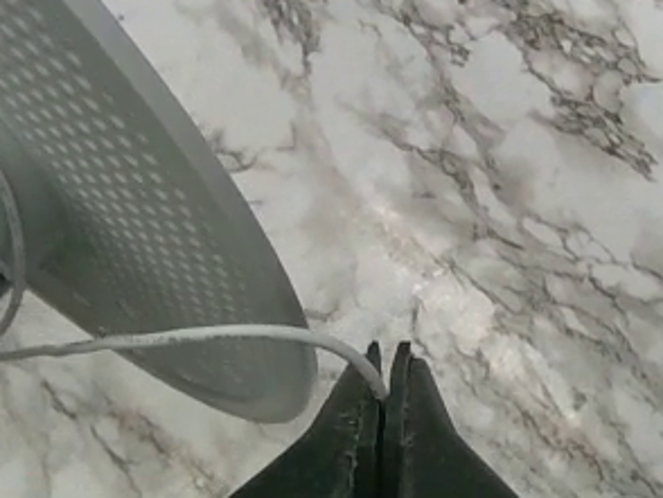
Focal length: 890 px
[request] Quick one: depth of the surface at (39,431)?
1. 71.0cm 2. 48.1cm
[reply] 2
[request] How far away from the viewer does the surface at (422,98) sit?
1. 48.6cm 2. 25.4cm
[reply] 1
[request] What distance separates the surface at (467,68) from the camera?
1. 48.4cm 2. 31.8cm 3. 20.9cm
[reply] 1
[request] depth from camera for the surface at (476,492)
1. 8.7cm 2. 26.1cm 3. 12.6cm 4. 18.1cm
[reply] 1
